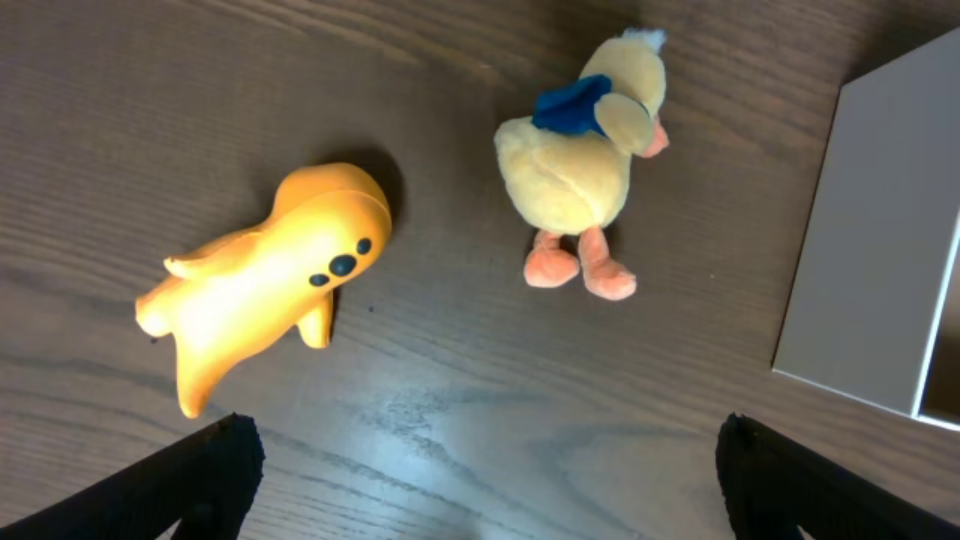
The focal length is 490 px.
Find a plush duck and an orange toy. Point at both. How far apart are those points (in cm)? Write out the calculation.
Plush duck: pixel (567, 147), depth ~ 24.3 cm
Orange toy: pixel (248, 287), depth ~ 23.9 cm
Offset across the image ~ 17.2 cm
Depth offset = 24.3 - 23.9 = 0.4 cm
Straight-line distance = sqrt(offset across the image**2 + depth offset**2) = sqrt(17.2**2 + 0.4**2) = 17.2 cm
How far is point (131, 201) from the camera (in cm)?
30.0
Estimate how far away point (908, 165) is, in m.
0.238
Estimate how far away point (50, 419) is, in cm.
30.1
